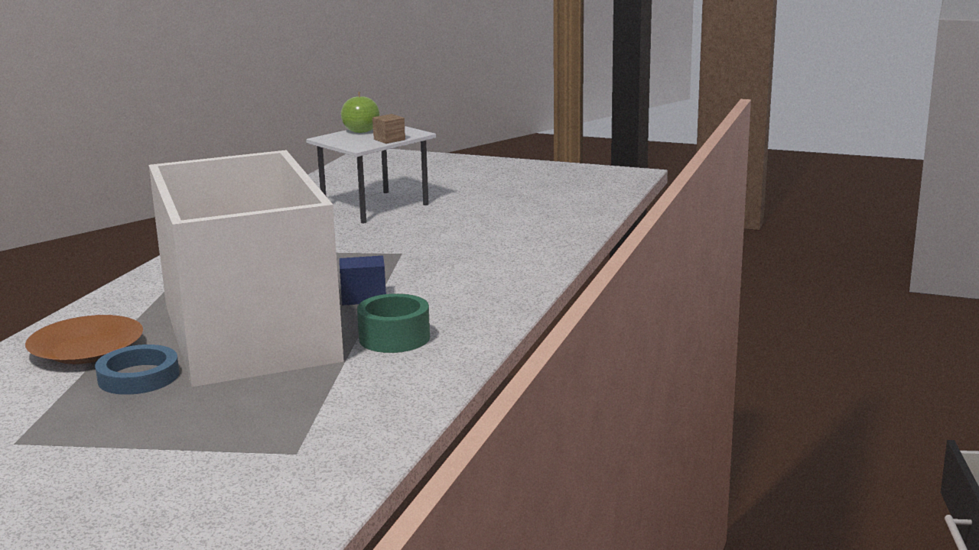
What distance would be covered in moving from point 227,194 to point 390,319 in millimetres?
347

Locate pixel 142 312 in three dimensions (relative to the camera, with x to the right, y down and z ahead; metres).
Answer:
(-0.517, 0.055, 1.803)

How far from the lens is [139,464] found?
53.99 inches

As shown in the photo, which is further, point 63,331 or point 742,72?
point 742,72

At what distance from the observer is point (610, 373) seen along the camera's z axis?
151.2 centimetres

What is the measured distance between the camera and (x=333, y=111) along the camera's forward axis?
217.01 inches

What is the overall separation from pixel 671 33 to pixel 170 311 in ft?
17.848

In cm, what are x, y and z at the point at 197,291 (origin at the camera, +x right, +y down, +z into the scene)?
(-36.6, 2.1, 151.8)

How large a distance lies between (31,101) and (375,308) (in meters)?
3.422

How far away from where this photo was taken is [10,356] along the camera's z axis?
1661 mm

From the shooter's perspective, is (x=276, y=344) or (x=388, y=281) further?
(x=388, y=281)

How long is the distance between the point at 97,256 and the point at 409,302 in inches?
127.86

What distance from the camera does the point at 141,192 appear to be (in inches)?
197.98

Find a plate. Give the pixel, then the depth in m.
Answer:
(83, 338), 1.704 m

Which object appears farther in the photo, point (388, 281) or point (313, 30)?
point (313, 30)

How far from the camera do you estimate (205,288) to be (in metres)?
1.521

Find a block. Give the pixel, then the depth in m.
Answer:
[362, 279], 1.799 m

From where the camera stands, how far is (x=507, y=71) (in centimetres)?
609.8

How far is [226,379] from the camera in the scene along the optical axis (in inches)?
61.81
